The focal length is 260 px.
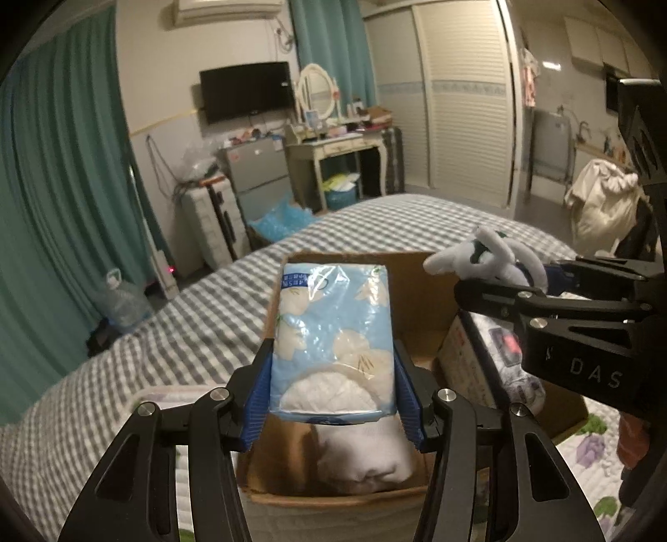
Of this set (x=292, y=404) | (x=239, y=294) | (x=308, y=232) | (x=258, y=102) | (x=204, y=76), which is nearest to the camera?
(x=292, y=404)

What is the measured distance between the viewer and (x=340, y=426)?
158 mm

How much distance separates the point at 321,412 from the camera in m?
0.09

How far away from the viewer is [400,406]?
86mm

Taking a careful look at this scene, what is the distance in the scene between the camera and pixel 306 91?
5.536 ft

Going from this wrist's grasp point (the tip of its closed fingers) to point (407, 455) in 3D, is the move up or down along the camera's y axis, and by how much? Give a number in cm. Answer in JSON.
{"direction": "down", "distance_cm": 8.0}

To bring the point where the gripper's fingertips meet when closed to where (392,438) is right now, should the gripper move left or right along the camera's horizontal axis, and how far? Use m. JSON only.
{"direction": "right", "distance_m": 0.042}

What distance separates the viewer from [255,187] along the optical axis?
1496mm

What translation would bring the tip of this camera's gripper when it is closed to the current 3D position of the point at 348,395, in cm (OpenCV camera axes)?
(0.7, 0.8, -4.1)

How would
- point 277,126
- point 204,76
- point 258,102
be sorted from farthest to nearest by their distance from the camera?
point 277,126 → point 258,102 → point 204,76

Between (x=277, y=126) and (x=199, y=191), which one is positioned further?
(x=277, y=126)

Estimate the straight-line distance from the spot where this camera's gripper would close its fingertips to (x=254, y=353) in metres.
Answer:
0.16

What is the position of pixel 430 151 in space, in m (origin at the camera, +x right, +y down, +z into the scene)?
(0.920, -1.190, 2.037)

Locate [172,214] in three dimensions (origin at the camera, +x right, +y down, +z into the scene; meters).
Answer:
(-1.107, -0.464, 1.524)

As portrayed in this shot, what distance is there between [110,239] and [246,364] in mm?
1779

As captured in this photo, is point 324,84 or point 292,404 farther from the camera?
point 324,84

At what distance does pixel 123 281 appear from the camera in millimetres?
1079

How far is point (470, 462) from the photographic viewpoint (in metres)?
0.04

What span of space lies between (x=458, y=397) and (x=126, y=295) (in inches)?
58.06

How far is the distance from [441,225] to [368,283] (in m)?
0.39

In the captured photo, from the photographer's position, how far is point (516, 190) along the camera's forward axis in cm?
159.3

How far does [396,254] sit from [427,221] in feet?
0.93

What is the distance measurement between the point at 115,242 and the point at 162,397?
68.32 inches

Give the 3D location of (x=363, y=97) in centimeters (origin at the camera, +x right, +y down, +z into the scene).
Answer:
(31.7, -177.4, 203.1)

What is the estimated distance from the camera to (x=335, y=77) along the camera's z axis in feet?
5.79

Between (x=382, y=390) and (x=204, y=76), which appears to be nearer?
(x=382, y=390)

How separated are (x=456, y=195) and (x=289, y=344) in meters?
2.43
